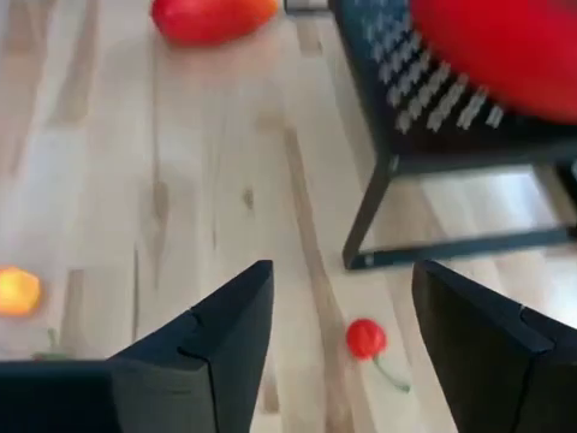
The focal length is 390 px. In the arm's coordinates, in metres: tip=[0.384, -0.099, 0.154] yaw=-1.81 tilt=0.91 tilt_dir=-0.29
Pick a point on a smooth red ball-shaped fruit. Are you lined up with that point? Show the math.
Smooth red ball-shaped fruit: pixel (366, 334)
Where the gripper would land if it went straight down: (314, 376)
Error right in the image ≈ 0.031 m
Error up in the image ≈ 0.023 m
Image right, in the arm's axes = (cos(yaw), sin(yaw)) = (cos(-1.81), sin(-1.81)) = (-0.237, -0.972)
Image up, in the arm's axes = (-sin(yaw), cos(yaw)) = (0.972, -0.237)
Move = error right × image right + error up × image up = 0.031 × (-0.237, -0.972) + 0.023 × (0.972, -0.237) = (0.015, -0.036) m
New position = tip + move = (0.384, -0.099) + (0.015, -0.036) = (0.399, -0.135) m
Length of the move = √(0.015² + (-0.036)²) = 0.039 m
Lined up (within 0.02 m)? 0.039 ≥ 0.02, so no
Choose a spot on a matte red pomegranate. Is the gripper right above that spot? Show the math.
Matte red pomegranate: pixel (573, 61)
Where the gripper would land if it went straight down: (314, 376)
Error right in the image ≈ 0.082 m
Error up in the image ≈ 0.080 m
Image right, in the arm's axes = (cos(yaw), sin(yaw)) = (cos(-1.81), sin(-1.81)) = (-0.237, -0.972)
Image up, in the arm's axes = (-sin(yaw), cos(yaw)) = (0.972, -0.237)
Move = error right × image right + error up × image up = 0.082 × (-0.237, -0.972) + 0.080 × (0.972, -0.237) = (0.058, -0.099) m
New position = tip + move = (0.384, -0.099) + (0.058, -0.099) = (0.442, -0.198) m
Length of the move = √(0.058² + (-0.099)²) = 0.115 m
Lined up (within 0.02 m)? 0.115 ≥ 0.02, so no
